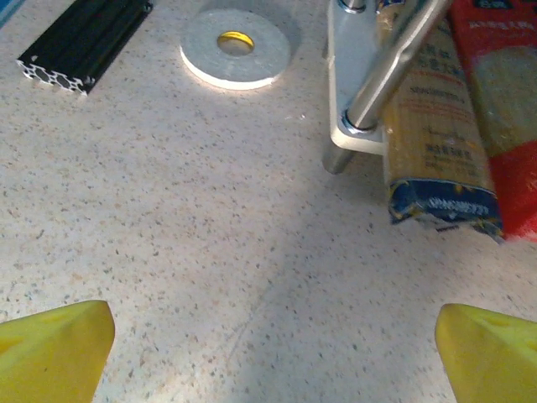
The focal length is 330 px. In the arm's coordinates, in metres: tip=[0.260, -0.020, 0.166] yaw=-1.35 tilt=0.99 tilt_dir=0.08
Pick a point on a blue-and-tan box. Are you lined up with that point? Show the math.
Blue-and-tan box: at (436, 143)
Going straight down, the gripper lands at: (227, 356)
Offset right in the image ≈ 0.129 m
Offset up in the image ≈ 0.132 m
Image right, in the arm's axes = (cos(yaw), sin(yaw)) = (cos(-1.35), sin(-1.35)) = (0.219, -0.976)
Image up, in the arm's axes = (-sin(yaw), cos(yaw)) = (0.976, 0.219)
Move = offset right × image right + offset up × image up = 0.129 × (0.219, -0.976) + 0.132 × (0.976, 0.219) = (0.157, -0.097) m
Goal = tip + move = (0.260, -0.020) + (0.157, -0.097) = (0.417, -0.117) m
Length of the move = √(0.157² + (-0.097)²) = 0.185 m
Lined up (within 0.02 m)? 0.185 ≥ 0.02, so no
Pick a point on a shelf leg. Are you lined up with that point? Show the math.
Shelf leg: at (381, 75)
Going straight down, the gripper lands at: (227, 356)
Offset right in the image ≈ 0.080 m
Offset up in the image ≈ 0.163 m
Image right, in the arm's axes = (cos(yaw), sin(yaw)) = (cos(-1.35), sin(-1.35)) = (0.219, -0.976)
Image up, in the arm's axes = (-sin(yaw), cos(yaw)) = (0.976, 0.219)
Move = offset right × image right + offset up × image up = 0.080 × (0.219, -0.976) + 0.163 × (0.976, 0.219) = (0.177, -0.042) m
Goal = tip + move = (0.260, -0.020) + (0.177, -0.042) = (0.437, -0.062) m
Length of the move = √(0.177² + (-0.042)²) = 0.182 m
Lined up (within 0.02 m)? 0.182 ≥ 0.02, so no
